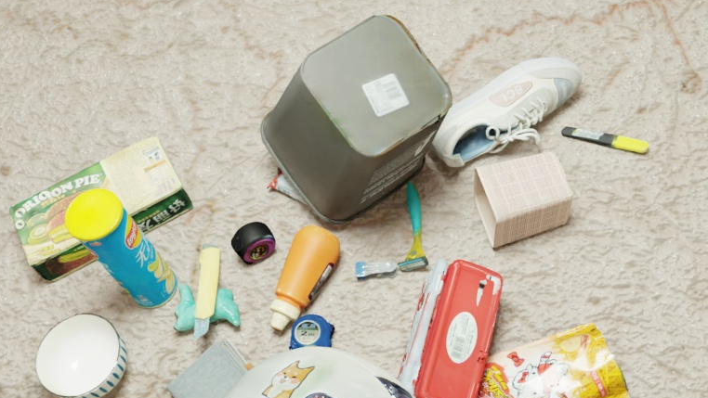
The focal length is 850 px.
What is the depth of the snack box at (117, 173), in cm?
124.3
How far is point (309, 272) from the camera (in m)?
1.118
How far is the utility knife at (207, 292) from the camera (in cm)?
115.9
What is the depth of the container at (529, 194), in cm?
114.7
